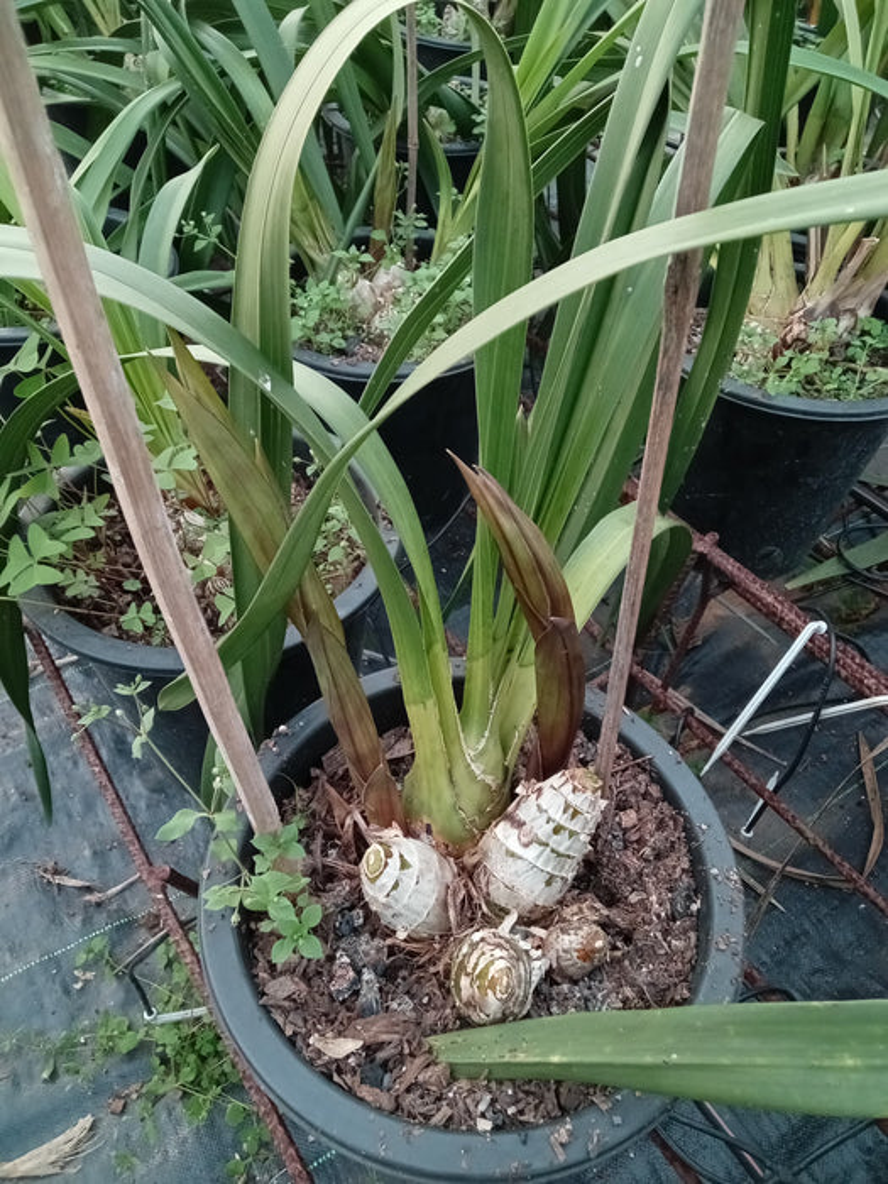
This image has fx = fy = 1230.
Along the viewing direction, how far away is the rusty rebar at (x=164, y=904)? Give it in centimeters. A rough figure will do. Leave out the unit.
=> 70
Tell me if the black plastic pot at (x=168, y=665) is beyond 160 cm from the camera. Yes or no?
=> No.
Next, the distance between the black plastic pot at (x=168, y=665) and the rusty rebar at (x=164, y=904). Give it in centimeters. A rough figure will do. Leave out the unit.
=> 14
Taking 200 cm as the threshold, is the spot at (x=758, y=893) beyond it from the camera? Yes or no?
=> No.
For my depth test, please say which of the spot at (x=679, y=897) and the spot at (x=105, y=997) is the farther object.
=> spot at (x=105, y=997)
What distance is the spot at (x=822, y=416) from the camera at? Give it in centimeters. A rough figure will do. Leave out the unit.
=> 97
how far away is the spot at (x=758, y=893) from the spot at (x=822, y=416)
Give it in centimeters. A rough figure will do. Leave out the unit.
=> 38
